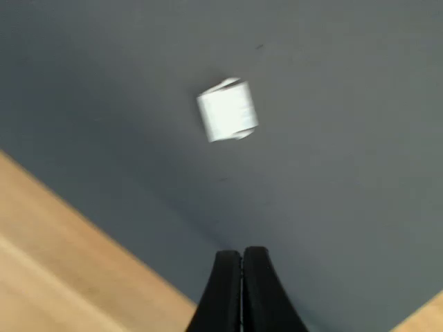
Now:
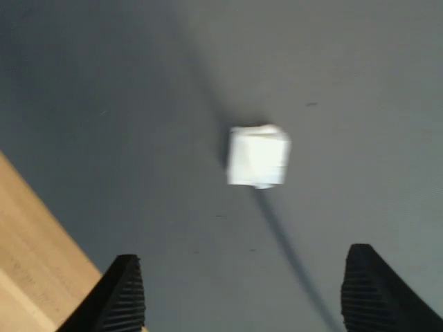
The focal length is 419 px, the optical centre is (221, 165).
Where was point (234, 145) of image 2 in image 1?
[202, 105]
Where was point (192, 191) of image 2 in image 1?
[188, 160]
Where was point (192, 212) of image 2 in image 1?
[196, 179]
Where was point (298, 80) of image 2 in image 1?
[236, 33]
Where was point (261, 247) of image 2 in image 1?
[270, 195]
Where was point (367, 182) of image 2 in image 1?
[342, 102]
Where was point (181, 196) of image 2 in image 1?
[180, 168]
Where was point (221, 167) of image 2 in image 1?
[203, 130]
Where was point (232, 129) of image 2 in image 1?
[199, 94]
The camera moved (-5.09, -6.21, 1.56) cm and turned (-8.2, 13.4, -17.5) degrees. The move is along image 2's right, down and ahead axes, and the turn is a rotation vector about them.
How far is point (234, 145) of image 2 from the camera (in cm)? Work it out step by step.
Match in image 1: (202, 105)
Lens distortion: small
Corrected for the turn = (202, 105) rotated by (8.2, -13.4, 17.5) degrees = (130, 21)
Parallax in y = 21 − 145 = -124 px
Pixels from centre = 21 − 165 = -144 px
Depth = (focal length × move down − pixels from centre × move ahead) / parallax = (419 × (-6.21) − (-144) × 1.56) / (-124) = (-2601.99 − (-224.64)) / (-124) = -2377.35 / (-124) = 19.2 cm
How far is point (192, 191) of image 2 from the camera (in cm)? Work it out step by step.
Match in image 1: (188, 160)
Lens distortion: small
Corrected for the turn = (188, 160) rotated by (8.2, -13.4, 17.5) degrees = (99, 73)
Parallax in y = 73 − 191 = -118 px
Pixels from centre = 73 − 165 = -92 px
Depth = (focal length × move down − pixels from centre × move ahead) / parallax = (419 × (-6.21) − (-92) × 1.56) / (-118) = (-2601.99 − (-143.52)) / (-118) = -2458.47 / (-118) = 20.8 cm
